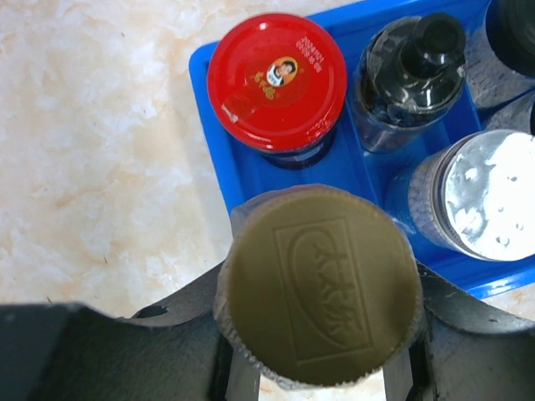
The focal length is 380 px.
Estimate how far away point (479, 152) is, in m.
0.161
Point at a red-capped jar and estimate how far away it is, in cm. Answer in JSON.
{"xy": [276, 80], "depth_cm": 17.5}
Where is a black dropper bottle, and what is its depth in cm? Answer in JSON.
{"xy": [410, 68], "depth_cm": 19.0}
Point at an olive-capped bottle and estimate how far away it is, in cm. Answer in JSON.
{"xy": [322, 279], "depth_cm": 8.3}
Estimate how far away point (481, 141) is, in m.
0.162
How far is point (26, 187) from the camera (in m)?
0.311
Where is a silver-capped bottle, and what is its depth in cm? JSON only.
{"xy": [502, 195], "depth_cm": 15.9}
